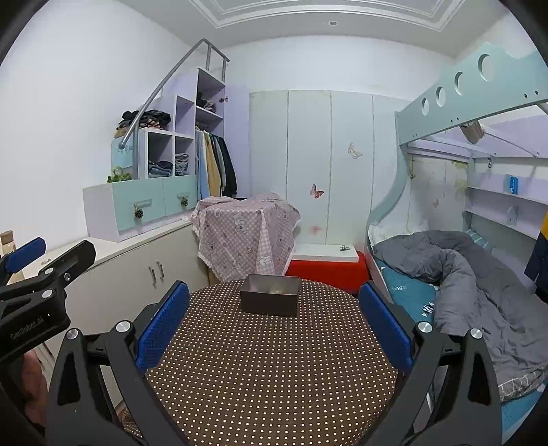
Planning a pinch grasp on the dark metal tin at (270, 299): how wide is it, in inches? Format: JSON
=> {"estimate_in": 5.6}
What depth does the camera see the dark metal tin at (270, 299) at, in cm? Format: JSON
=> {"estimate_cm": 48.5}
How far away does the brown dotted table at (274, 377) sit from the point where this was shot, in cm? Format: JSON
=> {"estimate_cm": 30.8}
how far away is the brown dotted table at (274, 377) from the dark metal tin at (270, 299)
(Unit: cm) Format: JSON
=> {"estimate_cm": 20.1}
